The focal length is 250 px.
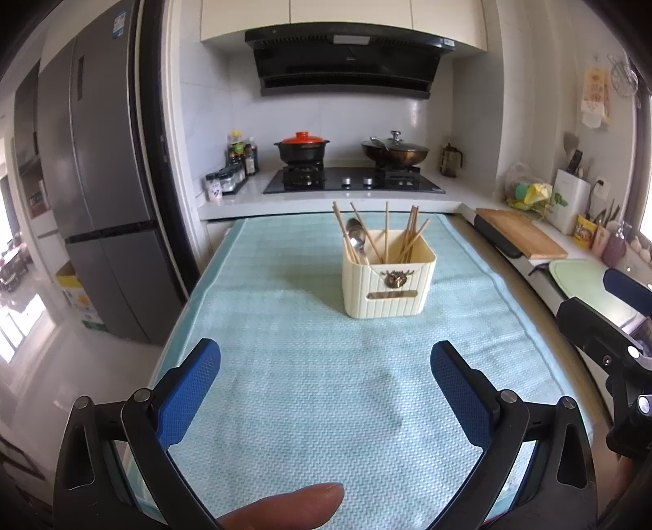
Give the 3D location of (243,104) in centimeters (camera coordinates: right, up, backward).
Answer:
(-44.8, 91.7, -112.5)

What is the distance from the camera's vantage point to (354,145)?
1293 mm

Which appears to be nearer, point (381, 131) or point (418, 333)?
point (418, 333)

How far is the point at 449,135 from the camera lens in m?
1.227

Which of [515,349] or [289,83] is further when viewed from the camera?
[289,83]

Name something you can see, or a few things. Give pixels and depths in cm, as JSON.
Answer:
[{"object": "cream ribbed utensil box", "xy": [387, 281], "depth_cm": 42.6}, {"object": "light blue mat", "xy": [285, 326], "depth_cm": 47.2}]

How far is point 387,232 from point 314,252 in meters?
0.243

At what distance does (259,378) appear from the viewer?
0.374m

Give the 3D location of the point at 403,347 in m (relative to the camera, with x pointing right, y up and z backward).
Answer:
(0.141, -0.137, -0.417)

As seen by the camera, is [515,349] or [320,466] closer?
[320,466]

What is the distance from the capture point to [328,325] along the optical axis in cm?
47.2

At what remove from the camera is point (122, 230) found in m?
0.841

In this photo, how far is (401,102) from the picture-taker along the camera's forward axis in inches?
44.84

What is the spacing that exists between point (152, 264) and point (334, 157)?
110.1 centimetres

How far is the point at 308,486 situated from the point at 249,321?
1.082 feet

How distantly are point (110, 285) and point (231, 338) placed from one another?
3.767 feet

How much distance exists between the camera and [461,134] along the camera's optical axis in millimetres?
1102

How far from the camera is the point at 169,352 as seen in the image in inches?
16.00
